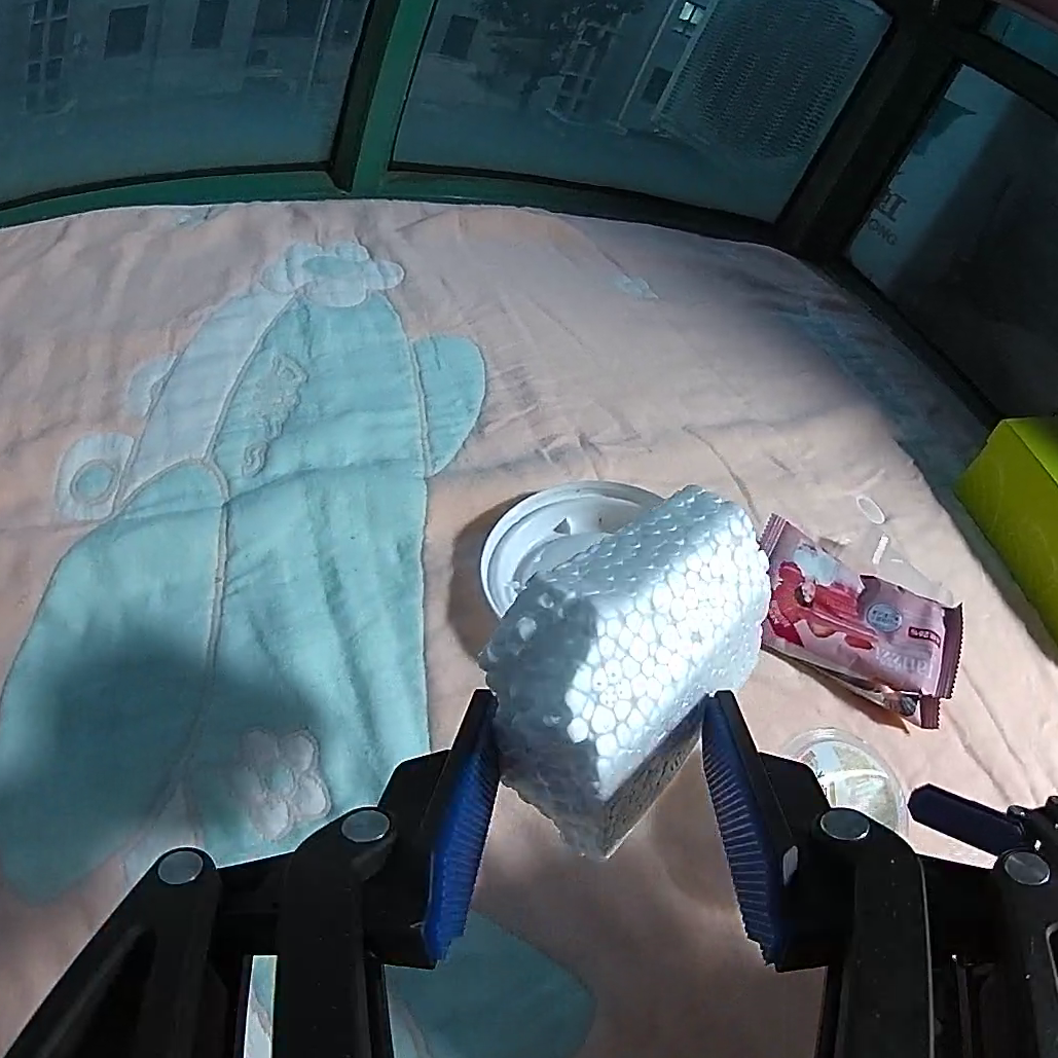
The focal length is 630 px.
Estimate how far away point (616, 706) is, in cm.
9.7
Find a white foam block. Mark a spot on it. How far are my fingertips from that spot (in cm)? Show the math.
Where the fingertips would meet: pixel (596, 714), depth ≈ 13.1 cm
White foam block: pixel (602, 659), depth ≈ 9.7 cm
Ahead = object depth - fingertip depth = 9.7 - 13.1 = -3.4 cm
Right of the fingertips ≈ 0.1 cm
Down from the fingertips ≈ -1.8 cm
Distance = sqrt(ahead^2 + right^2 + down^2) = sqrt((-3.4)^2 + 0.1^2 + (-1.8)^2) = 3.8 cm
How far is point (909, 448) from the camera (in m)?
0.52
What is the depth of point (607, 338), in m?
0.44
